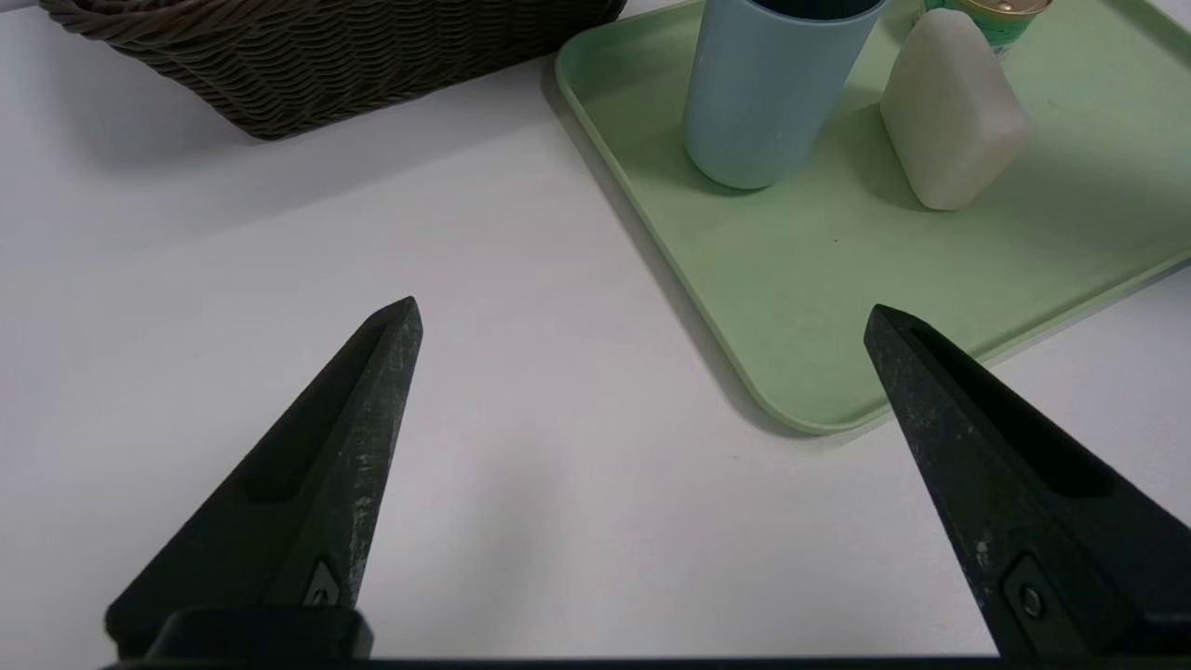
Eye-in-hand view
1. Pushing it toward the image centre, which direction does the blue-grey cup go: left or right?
left
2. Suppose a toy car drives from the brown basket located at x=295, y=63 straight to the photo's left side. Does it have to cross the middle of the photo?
no
